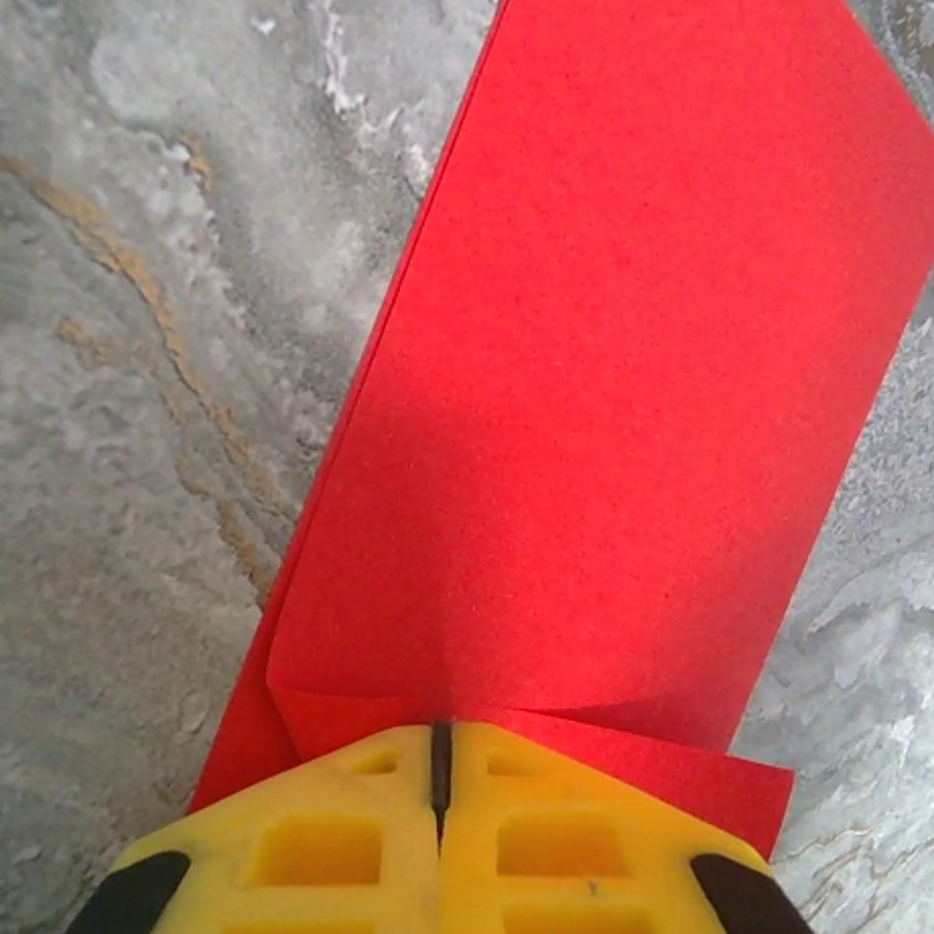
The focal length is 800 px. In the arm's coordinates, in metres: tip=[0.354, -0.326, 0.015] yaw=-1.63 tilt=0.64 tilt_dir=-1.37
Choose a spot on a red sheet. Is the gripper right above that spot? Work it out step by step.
Red sheet: pixel (681, 232)
Going straight down, the gripper lands at: (428, 764)
Offset right in the image ≈ 0.036 m
Offset up in the image ≈ 0.060 m
Image right, in the arm's axes = (cos(yaw), sin(yaw)) = (cos(-1.63), sin(-1.63)) = (-0.059, -0.998)
Image up, in the arm's axes = (-sin(yaw), cos(yaw)) = (0.998, -0.059)
Move = offset right × image right + offset up × image up = 0.036 × (-0.059, -0.998) + 0.060 × (0.998, -0.059) = (0.058, -0.039) m
Goal = tip + move = (0.354, -0.326) + (0.058, -0.039) = (0.412, -0.365) m
Distance to move = √(0.058² + (-0.039)²) = 0.070 m
Lined up (within 0.02 m)? 0.070 ≥ 0.02, so no
